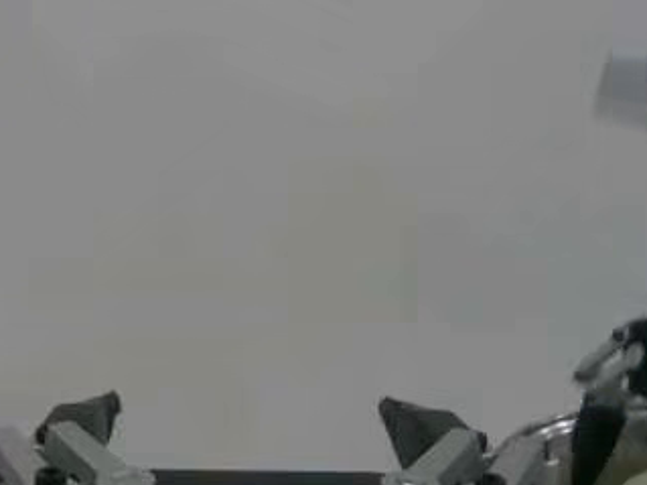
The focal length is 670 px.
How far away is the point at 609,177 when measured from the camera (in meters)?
0.666

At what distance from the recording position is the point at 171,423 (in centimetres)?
67.1

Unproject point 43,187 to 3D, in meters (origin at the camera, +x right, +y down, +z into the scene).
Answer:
(-0.282, -0.055, 0.641)

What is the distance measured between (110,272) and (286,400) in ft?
0.722

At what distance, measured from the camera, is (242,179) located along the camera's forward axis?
0.650m

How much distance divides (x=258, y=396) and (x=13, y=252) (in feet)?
0.953

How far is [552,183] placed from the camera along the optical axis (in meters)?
0.665

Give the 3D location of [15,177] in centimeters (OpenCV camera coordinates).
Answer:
(-31.2, -6.6, 63.8)

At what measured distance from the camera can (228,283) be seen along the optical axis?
2.164 ft

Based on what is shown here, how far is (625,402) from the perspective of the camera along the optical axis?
36.5 cm

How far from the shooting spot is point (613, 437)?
0.378 meters

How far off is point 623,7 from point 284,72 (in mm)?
313

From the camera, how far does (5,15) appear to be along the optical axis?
2.049 feet

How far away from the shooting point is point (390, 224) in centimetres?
66.2

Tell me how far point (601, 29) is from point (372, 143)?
0.230 metres

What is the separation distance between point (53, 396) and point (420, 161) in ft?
1.444

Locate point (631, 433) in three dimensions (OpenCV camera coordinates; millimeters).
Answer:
(208, 130, 489)

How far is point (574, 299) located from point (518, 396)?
0.109 metres
